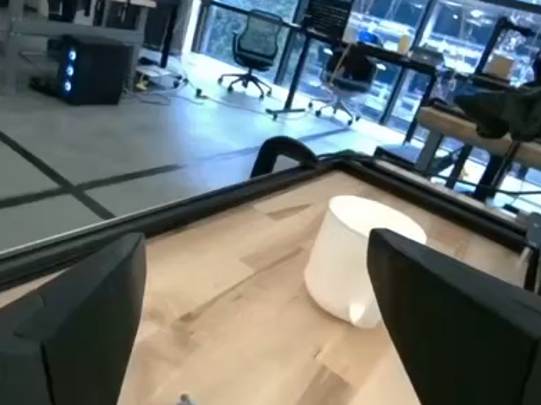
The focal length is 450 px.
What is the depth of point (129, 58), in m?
3.522
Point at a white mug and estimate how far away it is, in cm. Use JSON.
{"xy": [355, 258], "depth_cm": 36.6}
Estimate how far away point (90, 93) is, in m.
3.435
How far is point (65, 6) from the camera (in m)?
3.416
